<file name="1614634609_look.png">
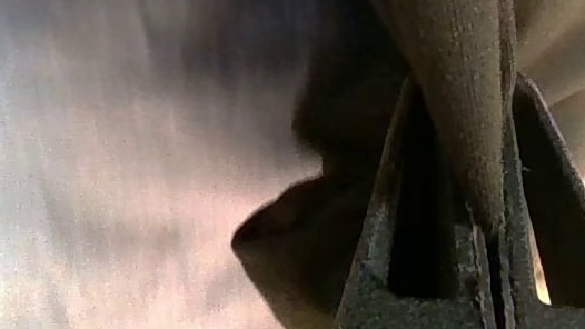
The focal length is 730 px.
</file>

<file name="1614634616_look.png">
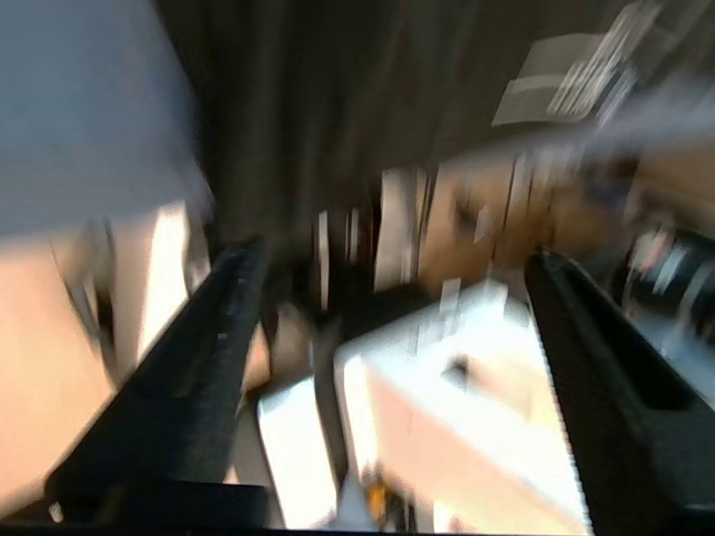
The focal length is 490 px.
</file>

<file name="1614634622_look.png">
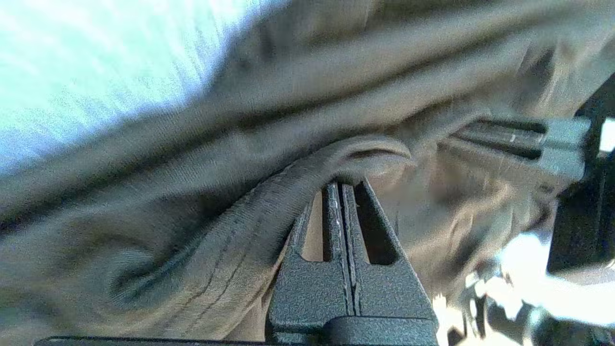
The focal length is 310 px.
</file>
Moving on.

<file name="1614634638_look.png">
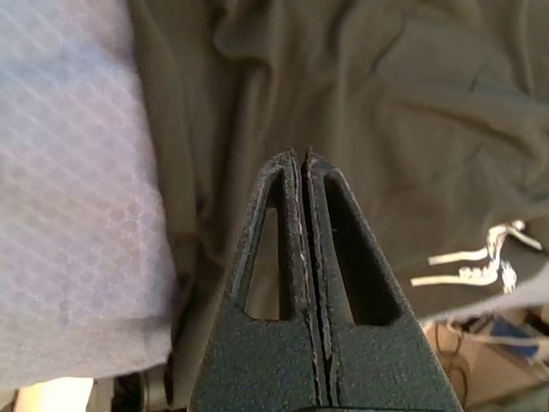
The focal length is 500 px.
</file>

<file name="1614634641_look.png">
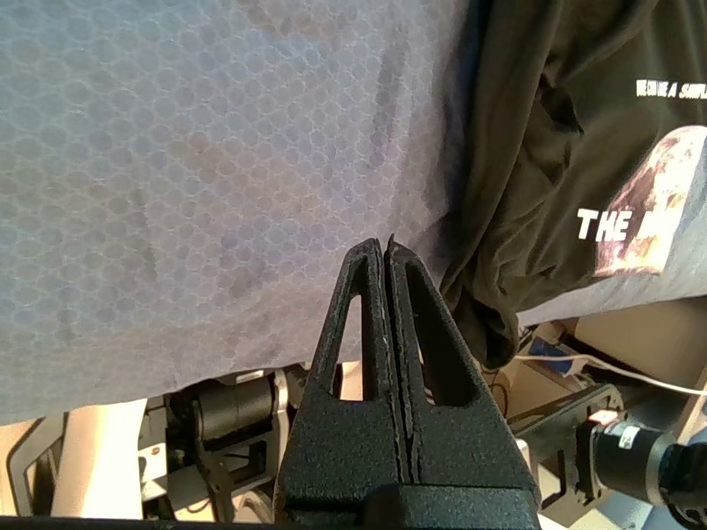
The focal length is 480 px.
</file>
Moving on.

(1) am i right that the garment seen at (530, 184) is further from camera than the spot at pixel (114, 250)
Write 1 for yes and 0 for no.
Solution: 1
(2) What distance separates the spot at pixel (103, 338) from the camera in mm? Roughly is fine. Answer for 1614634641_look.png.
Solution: roughly 181 millimetres
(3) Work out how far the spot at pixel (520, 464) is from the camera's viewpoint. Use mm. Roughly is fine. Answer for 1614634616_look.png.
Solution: roughly 326 millimetres
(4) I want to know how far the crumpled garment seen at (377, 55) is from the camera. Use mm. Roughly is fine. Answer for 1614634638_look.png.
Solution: roughly 241 millimetres
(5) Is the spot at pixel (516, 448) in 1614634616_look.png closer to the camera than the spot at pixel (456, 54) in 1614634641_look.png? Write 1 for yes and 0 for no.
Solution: 0
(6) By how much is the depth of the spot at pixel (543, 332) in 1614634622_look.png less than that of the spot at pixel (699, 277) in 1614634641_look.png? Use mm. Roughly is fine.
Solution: 142 millimetres
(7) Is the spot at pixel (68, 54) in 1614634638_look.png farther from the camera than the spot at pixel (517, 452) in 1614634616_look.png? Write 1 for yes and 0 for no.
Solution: 0
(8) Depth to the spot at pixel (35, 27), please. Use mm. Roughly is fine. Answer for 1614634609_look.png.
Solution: roughly 105 millimetres
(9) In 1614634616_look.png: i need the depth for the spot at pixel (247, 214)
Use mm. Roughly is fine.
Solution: roughly 200 millimetres
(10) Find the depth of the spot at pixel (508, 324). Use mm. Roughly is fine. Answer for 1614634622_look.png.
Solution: roughly 509 millimetres
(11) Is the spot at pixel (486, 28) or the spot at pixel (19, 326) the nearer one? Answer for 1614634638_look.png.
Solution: the spot at pixel (19, 326)
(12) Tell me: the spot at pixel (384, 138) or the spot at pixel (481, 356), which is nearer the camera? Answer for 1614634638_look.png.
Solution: the spot at pixel (384, 138)
